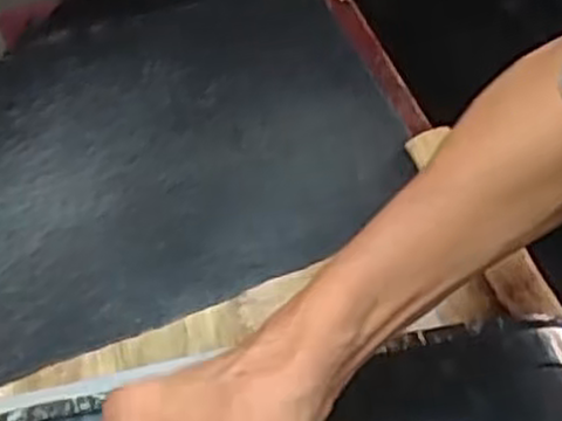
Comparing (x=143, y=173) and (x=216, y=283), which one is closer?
(x=216, y=283)

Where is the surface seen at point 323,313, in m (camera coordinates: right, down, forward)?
(0.019, 0.046, 0.396)

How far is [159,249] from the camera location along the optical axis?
63.6cm

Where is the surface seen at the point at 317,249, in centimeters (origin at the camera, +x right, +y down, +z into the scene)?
(2.6, 2.8, 64.2)

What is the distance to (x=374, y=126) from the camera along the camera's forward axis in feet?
2.339

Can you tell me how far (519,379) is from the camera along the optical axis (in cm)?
52.5

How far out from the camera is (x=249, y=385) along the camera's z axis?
37.9 cm

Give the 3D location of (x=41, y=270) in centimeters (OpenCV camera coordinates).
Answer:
(-16.6, 4.2, 61.6)

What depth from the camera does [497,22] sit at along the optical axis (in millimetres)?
1669

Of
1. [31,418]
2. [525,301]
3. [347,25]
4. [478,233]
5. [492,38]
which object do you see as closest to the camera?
[478,233]

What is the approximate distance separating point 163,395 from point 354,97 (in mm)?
404

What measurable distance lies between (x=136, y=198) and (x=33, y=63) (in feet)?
0.593

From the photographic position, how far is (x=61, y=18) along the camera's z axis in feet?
5.159

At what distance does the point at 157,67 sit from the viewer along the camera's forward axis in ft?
2.426

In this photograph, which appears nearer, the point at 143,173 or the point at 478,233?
the point at 478,233

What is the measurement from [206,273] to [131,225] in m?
0.070

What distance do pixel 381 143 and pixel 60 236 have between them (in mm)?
255

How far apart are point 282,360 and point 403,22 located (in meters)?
1.566

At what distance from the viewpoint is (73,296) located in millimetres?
606

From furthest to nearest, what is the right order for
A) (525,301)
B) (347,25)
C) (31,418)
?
(347,25) > (525,301) > (31,418)

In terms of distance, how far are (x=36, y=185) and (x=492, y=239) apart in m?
0.368

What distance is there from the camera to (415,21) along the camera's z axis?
1.834 m

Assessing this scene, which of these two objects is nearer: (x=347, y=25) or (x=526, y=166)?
(x=526, y=166)
